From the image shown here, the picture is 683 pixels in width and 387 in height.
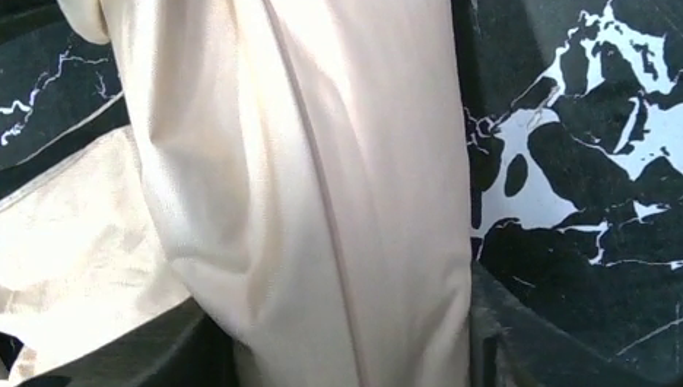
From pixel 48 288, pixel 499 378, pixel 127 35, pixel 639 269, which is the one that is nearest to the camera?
pixel 499 378

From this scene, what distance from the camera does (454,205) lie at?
0.12 metres

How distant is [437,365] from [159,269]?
66mm

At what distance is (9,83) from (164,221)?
151mm

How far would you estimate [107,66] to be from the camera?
0.648ft

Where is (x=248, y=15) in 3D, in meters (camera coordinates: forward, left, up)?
(0.100, 0.014, 0.028)

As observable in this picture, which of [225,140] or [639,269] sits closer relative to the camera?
[225,140]

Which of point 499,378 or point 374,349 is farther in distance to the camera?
point 374,349

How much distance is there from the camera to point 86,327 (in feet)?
0.50

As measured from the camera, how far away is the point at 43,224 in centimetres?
15.3

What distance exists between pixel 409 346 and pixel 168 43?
0.07m

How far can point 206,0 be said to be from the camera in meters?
0.10

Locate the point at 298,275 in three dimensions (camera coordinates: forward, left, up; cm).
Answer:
(10.3, 0.7, -1.3)

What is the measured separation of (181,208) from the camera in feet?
0.33

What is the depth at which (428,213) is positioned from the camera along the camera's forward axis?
11.5 centimetres

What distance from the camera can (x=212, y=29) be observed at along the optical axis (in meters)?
0.10

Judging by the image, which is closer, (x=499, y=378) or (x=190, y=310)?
(x=499, y=378)

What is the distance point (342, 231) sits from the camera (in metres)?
0.10

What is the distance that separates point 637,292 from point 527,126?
0.144ft

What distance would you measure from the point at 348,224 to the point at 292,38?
0.102 ft

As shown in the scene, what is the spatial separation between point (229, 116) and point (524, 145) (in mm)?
70

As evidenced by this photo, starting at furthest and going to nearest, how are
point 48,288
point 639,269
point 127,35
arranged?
point 48,288
point 639,269
point 127,35

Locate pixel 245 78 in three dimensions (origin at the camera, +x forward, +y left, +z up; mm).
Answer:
(102, 15, 18)
